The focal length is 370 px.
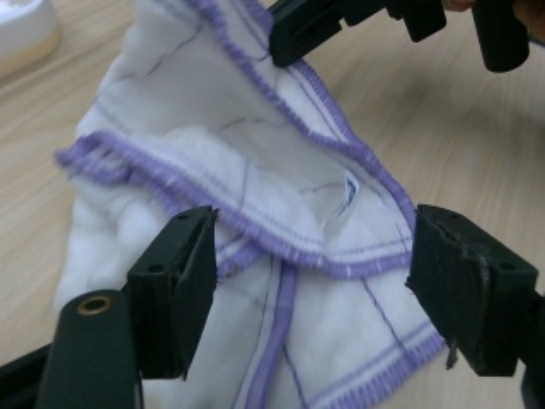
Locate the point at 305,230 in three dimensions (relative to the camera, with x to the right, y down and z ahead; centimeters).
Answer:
(1.4, 1.1, 15.4)

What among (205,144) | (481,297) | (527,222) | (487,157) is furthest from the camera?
(487,157)

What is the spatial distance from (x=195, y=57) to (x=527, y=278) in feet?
0.498

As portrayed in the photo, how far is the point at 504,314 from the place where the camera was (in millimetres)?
67

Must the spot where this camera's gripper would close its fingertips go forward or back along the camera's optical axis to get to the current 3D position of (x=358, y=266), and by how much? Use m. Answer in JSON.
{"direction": "forward", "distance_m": 0.040}

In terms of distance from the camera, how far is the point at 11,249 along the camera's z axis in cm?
14.5

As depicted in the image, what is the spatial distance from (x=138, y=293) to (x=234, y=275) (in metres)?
0.073

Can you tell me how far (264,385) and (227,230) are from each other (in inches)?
2.29

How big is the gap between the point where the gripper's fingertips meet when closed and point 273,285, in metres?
0.041

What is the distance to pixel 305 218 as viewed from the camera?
0.159m

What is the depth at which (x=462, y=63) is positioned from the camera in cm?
27.4

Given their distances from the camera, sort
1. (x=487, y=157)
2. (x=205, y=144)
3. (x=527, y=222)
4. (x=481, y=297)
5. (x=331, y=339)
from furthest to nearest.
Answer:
1. (x=487, y=157)
2. (x=527, y=222)
3. (x=205, y=144)
4. (x=331, y=339)
5. (x=481, y=297)

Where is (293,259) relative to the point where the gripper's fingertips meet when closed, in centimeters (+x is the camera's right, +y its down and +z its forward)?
(-0.5, 1.4, 3.2)

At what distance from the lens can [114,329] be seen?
6.0cm

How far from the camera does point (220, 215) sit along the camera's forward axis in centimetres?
14.6

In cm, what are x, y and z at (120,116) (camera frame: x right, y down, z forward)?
(-6.7, -3.9, 16.5)

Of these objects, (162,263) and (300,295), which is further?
(300,295)

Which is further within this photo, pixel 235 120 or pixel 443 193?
pixel 443 193

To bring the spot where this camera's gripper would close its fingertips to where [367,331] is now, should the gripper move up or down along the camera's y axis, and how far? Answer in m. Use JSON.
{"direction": "down", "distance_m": 0.041}

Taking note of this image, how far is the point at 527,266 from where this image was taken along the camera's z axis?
0.217ft

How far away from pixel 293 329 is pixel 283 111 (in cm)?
9.8

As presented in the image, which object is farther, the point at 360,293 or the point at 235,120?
the point at 235,120

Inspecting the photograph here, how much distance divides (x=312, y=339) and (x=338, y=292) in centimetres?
2.2

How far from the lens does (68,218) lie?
0.156m

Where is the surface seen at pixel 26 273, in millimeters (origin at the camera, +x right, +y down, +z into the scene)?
(-92, 26, 140)

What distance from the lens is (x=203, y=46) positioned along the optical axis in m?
0.166

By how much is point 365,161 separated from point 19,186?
155 mm
